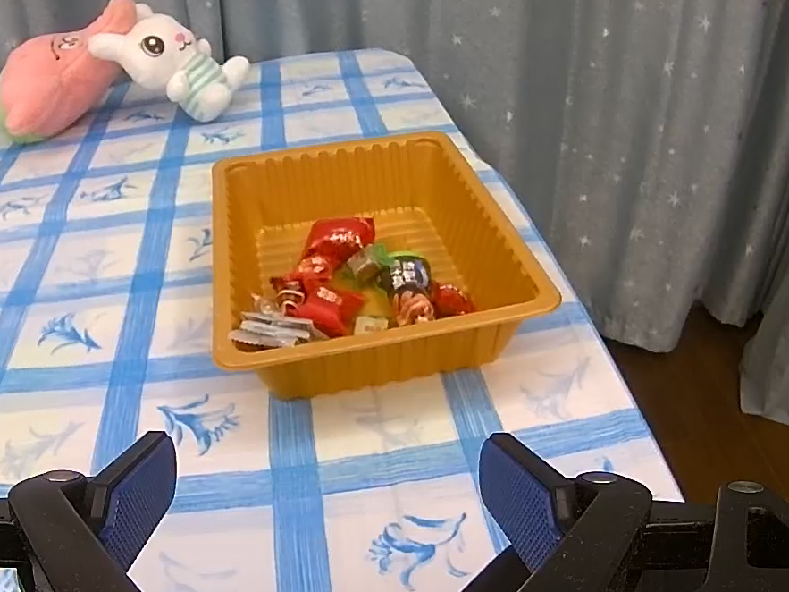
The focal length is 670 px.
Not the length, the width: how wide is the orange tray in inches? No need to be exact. 8
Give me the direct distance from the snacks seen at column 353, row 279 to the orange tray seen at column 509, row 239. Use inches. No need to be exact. 5
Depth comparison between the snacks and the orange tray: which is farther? snacks
